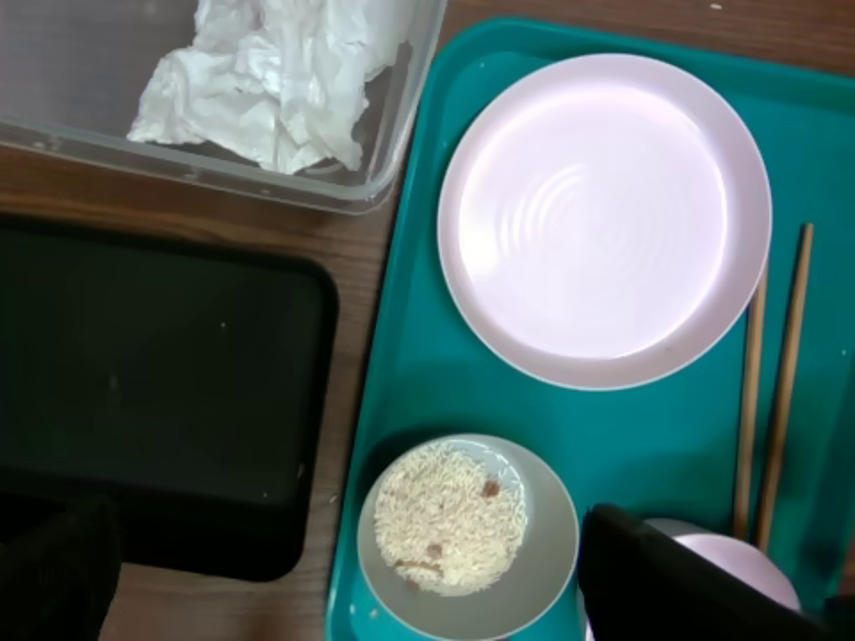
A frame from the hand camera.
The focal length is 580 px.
width of the round pale pink plate in scene ... 18.5 cm.
distance between the shallow black tray at column 104, row 376 and the round pale pink plate at column 604, row 219 ... 31.3 cm.
farther object (the round pale pink plate | the crumpled white napkin) ... The round pale pink plate.
